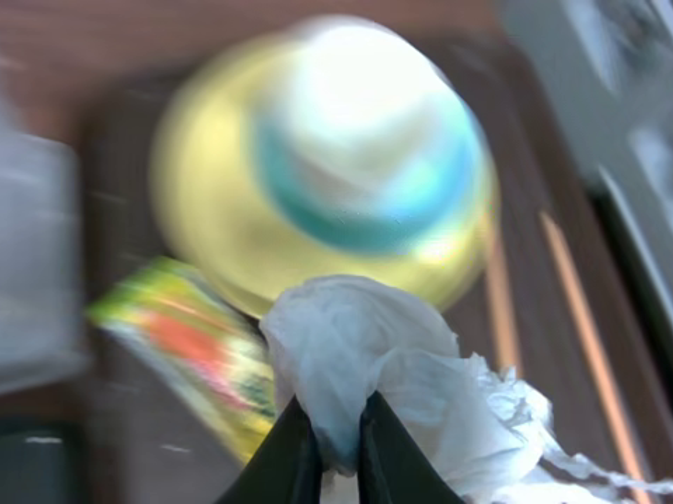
(1) What distance is the surface at x=9, y=128 from the camera at? (Unit: inches)
Solution: The depth is 10.7 inches.
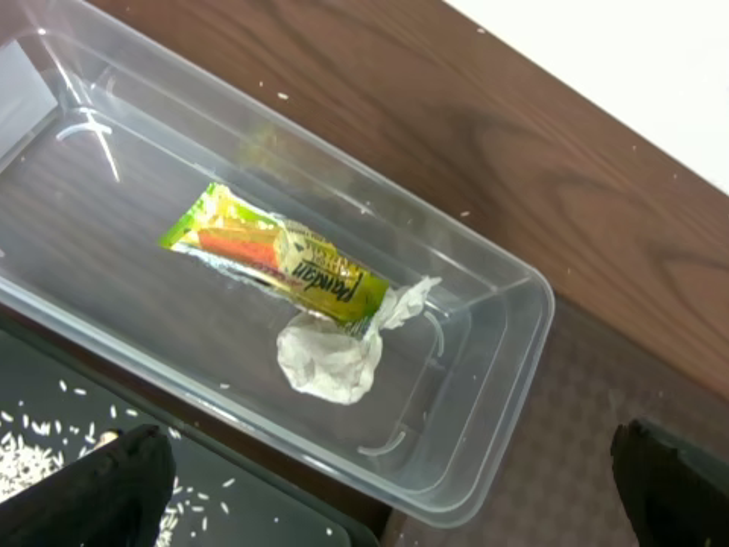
(2) What distance is the surface at x=483, y=213 from the camera at? (Unit: inches)
Solution: The depth is 14.8 inches.
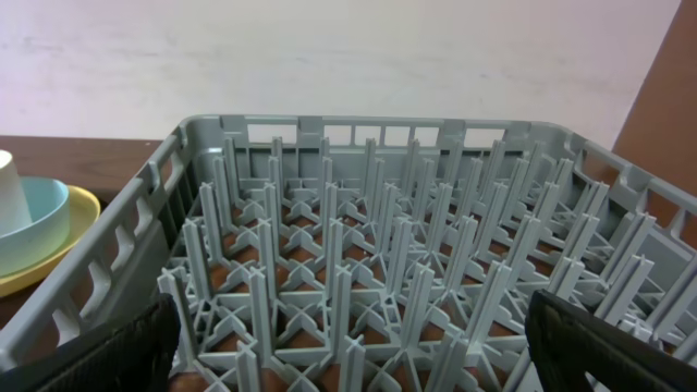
(3) What distance is the surface at x=457, y=156 from the camera at? (Unit: inches)
Solution: The depth is 18.4 inches.
